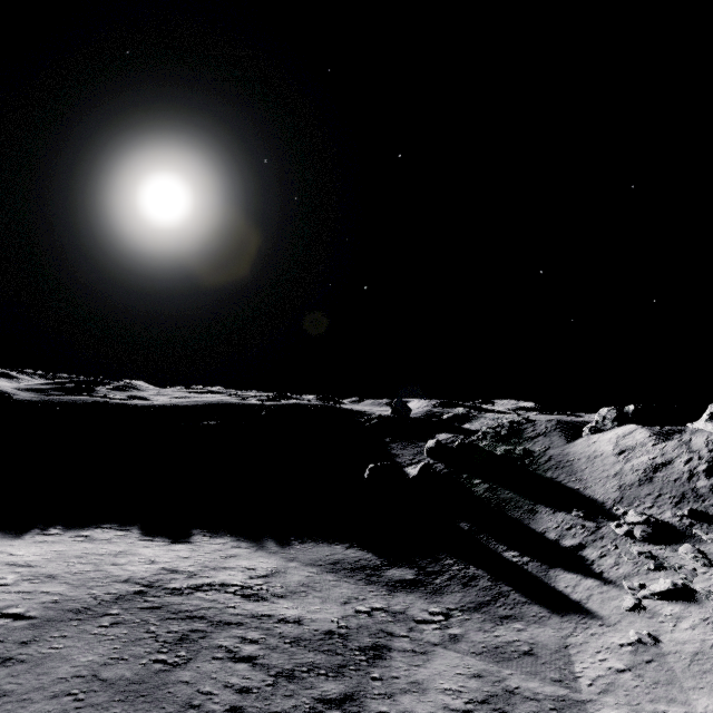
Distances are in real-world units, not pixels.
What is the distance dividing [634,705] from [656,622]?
5152mm

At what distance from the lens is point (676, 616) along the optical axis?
658 inches

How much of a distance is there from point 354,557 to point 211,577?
8989 millimetres

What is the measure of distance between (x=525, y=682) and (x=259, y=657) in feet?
34.7

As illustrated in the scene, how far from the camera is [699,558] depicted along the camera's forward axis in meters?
19.5

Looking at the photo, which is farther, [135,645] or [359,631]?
[359,631]

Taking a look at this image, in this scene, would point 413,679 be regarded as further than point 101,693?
Yes

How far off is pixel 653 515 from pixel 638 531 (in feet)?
8.31

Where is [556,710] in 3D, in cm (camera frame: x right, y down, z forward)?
(728, 1288, 1298)

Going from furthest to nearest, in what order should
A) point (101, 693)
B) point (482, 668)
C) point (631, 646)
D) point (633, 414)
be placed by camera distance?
point (633, 414) > point (631, 646) > point (482, 668) > point (101, 693)

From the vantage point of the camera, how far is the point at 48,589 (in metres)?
16.0

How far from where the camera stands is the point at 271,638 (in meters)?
14.6

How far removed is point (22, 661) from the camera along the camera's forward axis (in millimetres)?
11828

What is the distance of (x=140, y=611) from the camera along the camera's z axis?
15211mm

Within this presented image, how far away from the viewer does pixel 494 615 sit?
1833 centimetres

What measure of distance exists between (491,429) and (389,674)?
33.4m

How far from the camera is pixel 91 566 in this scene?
61.3 feet

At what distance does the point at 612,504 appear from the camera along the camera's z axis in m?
26.0

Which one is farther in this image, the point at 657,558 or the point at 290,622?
the point at 657,558

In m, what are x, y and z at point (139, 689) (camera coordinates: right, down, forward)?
(-6.91, 10.61, 11.38)

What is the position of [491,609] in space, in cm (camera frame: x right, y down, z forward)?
(711, 1332, 1873)

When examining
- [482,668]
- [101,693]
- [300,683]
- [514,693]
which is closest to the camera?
[101,693]

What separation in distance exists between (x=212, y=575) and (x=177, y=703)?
831 cm
